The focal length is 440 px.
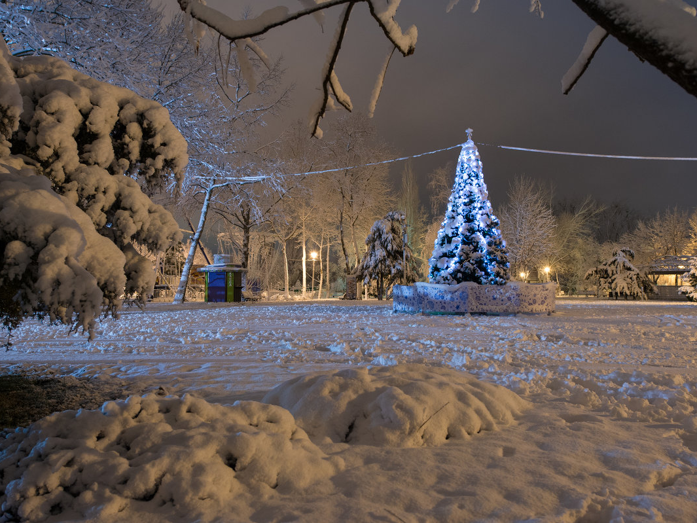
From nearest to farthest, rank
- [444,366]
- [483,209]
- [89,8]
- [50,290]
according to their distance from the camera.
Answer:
[50,290]
[444,366]
[89,8]
[483,209]

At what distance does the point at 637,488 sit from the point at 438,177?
3820 cm

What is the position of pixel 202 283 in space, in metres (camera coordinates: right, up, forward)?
(-12.74, -1.93, 37.87)

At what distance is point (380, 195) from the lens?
32251 millimetres

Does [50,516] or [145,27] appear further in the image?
[145,27]

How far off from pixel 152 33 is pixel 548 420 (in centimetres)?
1210

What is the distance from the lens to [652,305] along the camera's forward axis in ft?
74.3

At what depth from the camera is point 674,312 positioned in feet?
55.5

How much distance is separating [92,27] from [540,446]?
34.7ft

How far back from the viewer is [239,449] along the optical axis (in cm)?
246

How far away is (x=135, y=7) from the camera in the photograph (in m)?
10.4

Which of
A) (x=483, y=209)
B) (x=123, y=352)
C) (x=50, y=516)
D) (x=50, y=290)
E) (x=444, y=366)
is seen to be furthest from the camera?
(x=483, y=209)

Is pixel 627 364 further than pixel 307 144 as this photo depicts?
No

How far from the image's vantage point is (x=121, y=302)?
3476mm

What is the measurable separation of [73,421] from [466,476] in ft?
7.95

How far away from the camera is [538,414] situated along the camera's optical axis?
3.69 metres

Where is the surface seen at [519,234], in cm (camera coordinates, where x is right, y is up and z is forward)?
(1510, 237, 3893)

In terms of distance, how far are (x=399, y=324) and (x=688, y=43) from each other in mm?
9905

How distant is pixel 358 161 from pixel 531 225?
18.0m

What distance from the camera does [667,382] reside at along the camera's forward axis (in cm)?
458

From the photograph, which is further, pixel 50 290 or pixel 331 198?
pixel 331 198

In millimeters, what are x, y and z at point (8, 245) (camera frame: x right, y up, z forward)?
(-1913, 93, 2418)

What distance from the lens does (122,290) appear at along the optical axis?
10.2 ft
